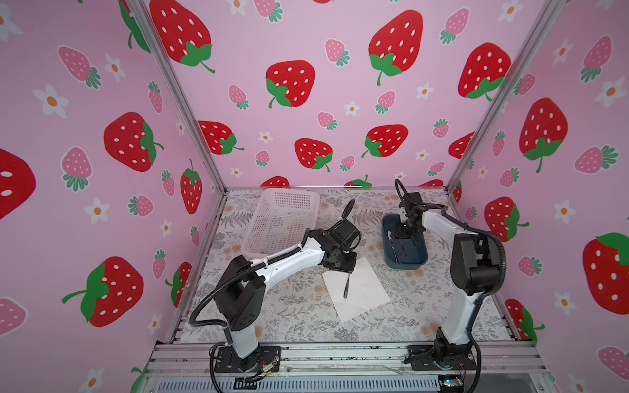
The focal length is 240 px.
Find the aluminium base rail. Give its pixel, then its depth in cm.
(305, 367), 74.4 cm
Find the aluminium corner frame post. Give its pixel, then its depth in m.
(219, 171), 1.194 m
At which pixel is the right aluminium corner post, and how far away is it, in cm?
(483, 142), 103.6 cm
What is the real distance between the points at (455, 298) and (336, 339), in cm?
40.5
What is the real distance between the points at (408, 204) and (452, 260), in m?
0.311
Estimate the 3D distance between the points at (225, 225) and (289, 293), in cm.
45.5
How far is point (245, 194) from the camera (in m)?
1.227
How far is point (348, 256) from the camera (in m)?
0.768
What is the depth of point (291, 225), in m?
1.086
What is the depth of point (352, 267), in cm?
74.5
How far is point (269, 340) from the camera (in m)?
0.795
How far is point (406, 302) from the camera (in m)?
0.871
